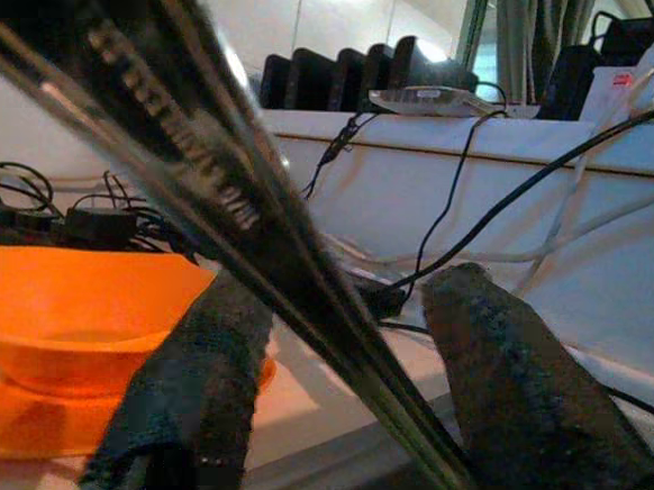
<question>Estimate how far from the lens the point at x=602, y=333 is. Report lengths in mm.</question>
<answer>366</answer>
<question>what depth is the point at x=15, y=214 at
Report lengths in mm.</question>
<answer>527</answer>
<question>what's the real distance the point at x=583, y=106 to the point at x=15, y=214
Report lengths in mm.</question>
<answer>627</answer>
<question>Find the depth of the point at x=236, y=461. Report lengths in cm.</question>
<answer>6.3</answer>
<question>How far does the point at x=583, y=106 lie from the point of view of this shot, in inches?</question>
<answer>16.9</answer>
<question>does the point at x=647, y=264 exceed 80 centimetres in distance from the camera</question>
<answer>No</answer>
